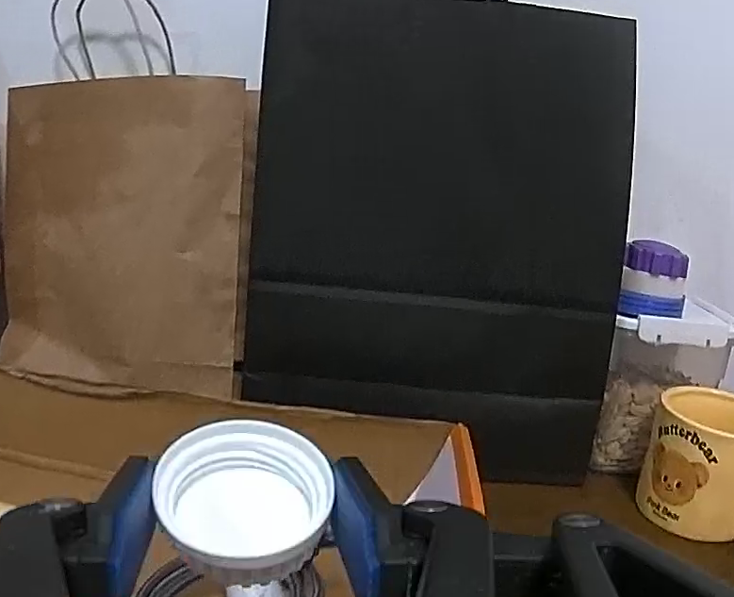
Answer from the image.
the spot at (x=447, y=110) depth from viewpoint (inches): 17.5
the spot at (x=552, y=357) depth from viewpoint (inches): 18.5
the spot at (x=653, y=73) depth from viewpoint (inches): 21.4
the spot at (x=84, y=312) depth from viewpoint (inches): 20.2
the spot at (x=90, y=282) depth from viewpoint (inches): 20.0
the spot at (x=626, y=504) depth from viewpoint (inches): 18.2
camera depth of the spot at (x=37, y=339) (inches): 20.8
